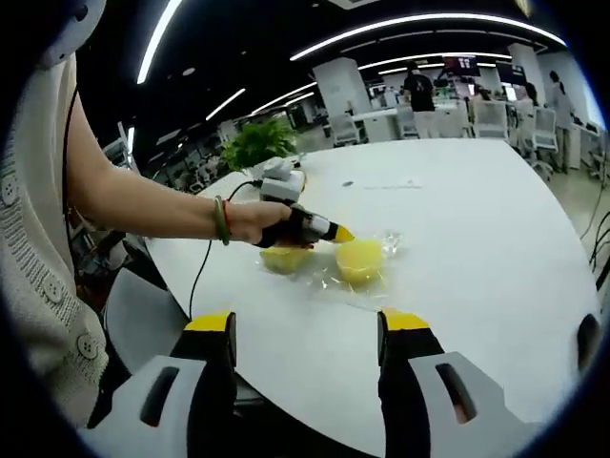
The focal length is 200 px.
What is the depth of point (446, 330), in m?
0.181
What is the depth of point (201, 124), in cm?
456.4
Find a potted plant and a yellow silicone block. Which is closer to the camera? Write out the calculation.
Potted plant: at (265, 140), depth: about 84.6 cm
Yellow silicone block: at (358, 257), depth: about 30.7 cm
Depths: 30.7 < 84.6
Closer: yellow silicone block
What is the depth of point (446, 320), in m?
0.192
